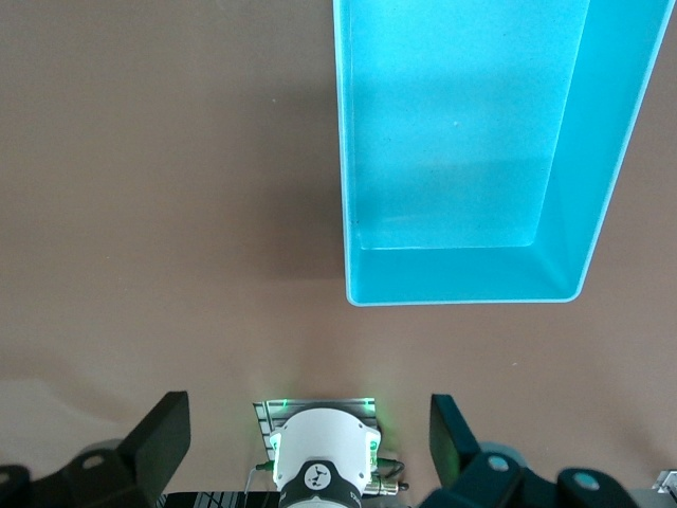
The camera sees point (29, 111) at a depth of 43 centimetres.
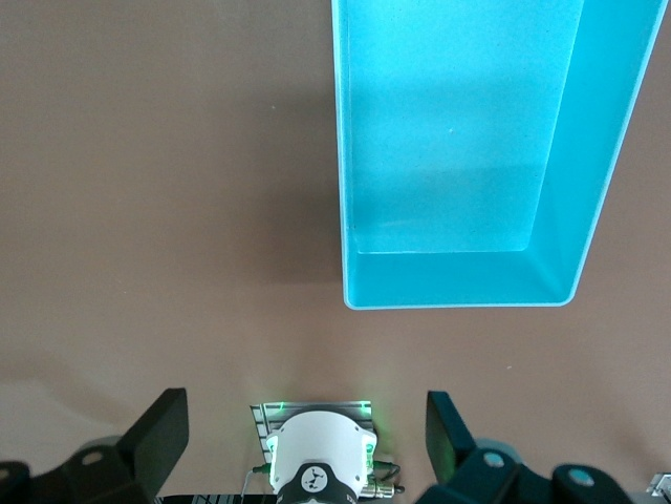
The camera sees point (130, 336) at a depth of 60 centimetres.
